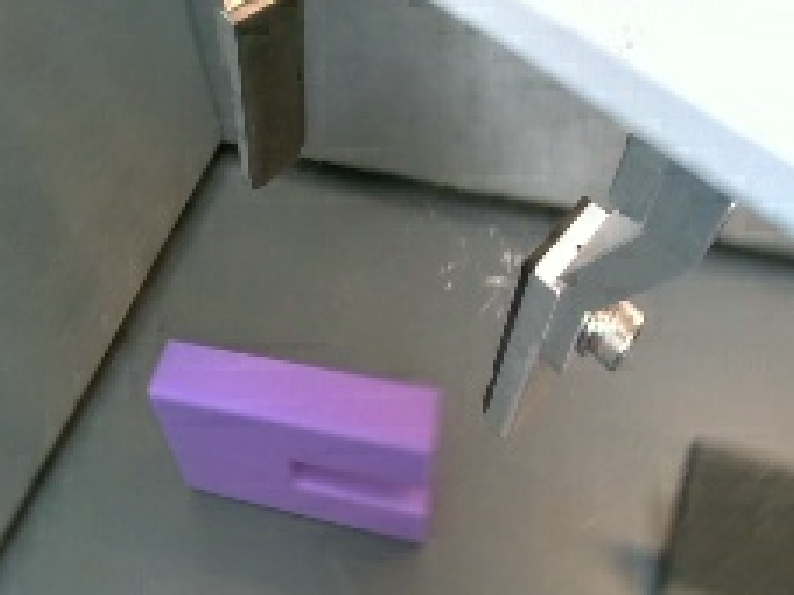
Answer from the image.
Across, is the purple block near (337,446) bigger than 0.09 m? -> No
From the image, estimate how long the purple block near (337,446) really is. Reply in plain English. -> About 0.099 m.
